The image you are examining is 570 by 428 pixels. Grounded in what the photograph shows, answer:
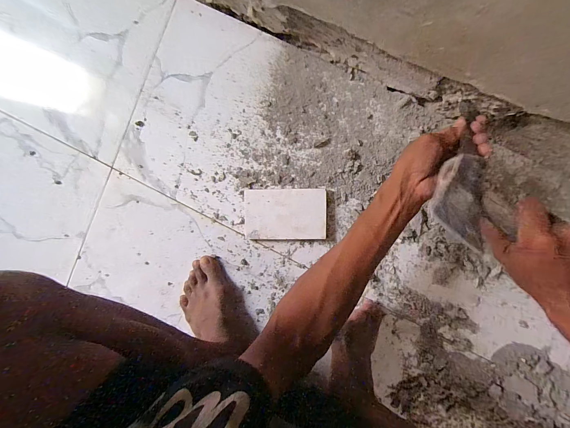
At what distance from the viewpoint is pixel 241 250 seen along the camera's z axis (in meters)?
0.498

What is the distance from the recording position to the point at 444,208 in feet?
0.825

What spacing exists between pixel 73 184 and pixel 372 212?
21.34 inches

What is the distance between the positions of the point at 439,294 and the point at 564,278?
0.732 ft

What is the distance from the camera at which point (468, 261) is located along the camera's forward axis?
457 millimetres

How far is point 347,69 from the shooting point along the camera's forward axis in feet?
1.459

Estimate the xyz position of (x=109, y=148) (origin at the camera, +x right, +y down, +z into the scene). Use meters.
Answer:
(-0.321, -0.121, 0.491)

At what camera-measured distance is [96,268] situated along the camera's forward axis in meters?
0.522

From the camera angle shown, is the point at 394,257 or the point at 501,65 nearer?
the point at 501,65

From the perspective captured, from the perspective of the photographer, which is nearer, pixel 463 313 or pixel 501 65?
pixel 501 65

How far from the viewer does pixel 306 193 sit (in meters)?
0.463

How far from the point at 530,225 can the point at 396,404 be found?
1.350 feet

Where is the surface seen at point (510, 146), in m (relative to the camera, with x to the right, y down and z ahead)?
(0.365, -0.109, 0.434)

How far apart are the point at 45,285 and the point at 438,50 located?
0.450 meters

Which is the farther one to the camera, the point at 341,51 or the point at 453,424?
the point at 453,424

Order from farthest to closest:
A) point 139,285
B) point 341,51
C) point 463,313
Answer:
point 139,285
point 463,313
point 341,51

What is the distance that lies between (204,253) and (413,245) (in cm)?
37.7

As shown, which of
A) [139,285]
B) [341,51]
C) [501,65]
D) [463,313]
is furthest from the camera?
[139,285]

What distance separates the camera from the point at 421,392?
49.1 cm

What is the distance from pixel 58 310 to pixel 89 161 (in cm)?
34.2

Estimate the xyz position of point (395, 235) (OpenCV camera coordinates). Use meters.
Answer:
(0.139, 0.028, 0.339)

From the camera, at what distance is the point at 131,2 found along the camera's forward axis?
47.9 centimetres

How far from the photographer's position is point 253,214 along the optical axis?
1.564ft
